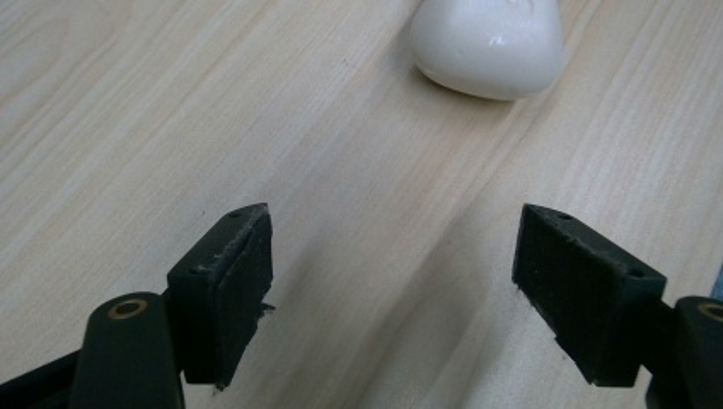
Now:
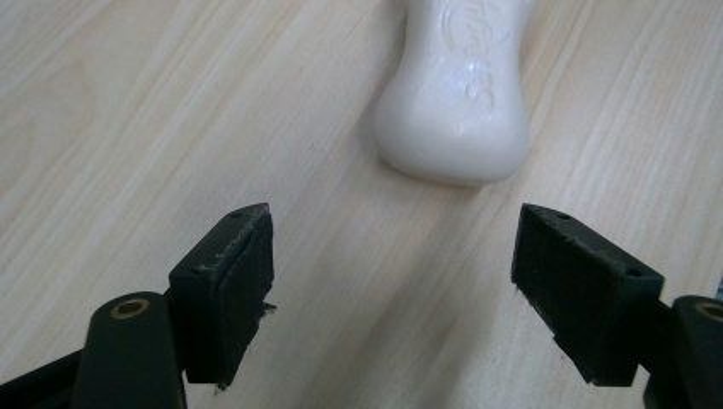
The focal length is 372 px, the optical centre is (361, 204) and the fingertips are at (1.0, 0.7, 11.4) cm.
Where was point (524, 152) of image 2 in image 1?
[560, 67]
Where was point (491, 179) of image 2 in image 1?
[526, 90]
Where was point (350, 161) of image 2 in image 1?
[381, 77]
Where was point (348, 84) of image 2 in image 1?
[384, 6]
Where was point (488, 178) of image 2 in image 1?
[523, 87]
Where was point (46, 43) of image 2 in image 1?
out of view
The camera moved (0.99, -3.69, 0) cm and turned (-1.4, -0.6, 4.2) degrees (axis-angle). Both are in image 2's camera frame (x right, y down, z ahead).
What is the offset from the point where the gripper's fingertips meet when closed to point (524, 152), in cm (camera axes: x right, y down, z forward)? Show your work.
Match in image 1: (560, 67)
Lens distortion: small
Without the rotation = (560, 67) rotated by (1.4, 0.6, -4.2) degrees = (556, 41)
Shift in y = 41 - 152 = -111 px
Pixels from centre = 41 - 204 = -163 px
Depth = (focal length * move down - pixels from centre * move ahead) / shift = (372 * (-3.69) - (-163) * 0) / (-111) = (-1372.68 - 0) / (-111) = -1372.68 / (-111) = 12.4 cm
Right of the camera = (x - centre x) * depth / focal length = (524 - 361) * 12.4 / 372 = 5.4 cm
Down from the camera = (y - centre y) * depth / focal length = (152 - 204) * 12.4 / 372 = -1.7 cm
Offset = (right, down, depth) - fingertips = (5.4, -1.7, 12.4) - (1.0, 0.7, 11.4) = (4.4, -2.4, 1.0) cm
Between the fingers? no
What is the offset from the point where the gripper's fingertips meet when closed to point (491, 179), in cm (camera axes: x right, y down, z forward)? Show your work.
Match in image 1: (526, 90)
Lens distortion: small
Without the rotation = (526, 90) rotated by (1.4, 0.6, -4.2) degrees = (523, 67)
Shift in y = 67 - 179 = -112 px
Pixels from centre = 67 - 204 = -137 px
Depth = (focal length * move down - pixels from centre * move ahead) / shift = (372 * (-3.69) - (-137) * 0) / (-112) = (-1372.68 - 0) / (-112) = -1372.68 / (-112) = 12.3 cm
Right of the camera = (x - centre x) * depth / focal length = (491 - 361) * 12.3 / 372 = 4.3 cm
Down from the camera = (y - centre y) * depth / focal length = (179 - 204) * 12.3 / 372 = -0.8 cm
Offset = (right, down, depth) - fingertips = (4.3, -0.8, 12.3) - (1.0, 0.7, 11.4) = (3.3, -1.5, 0.9) cm
Between the fingers? maybe
